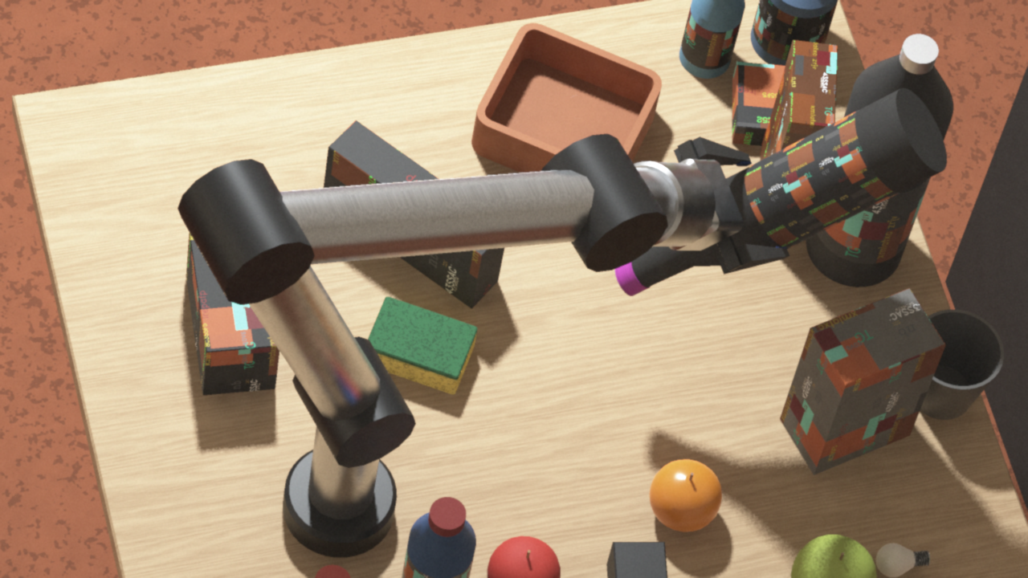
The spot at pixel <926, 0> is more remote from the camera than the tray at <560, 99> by 0.93 meters.
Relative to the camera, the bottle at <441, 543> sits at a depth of 3.22 meters.
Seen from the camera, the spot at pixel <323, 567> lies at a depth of 3.23 meters.
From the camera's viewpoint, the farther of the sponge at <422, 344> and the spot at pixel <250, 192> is the sponge at <422, 344>.
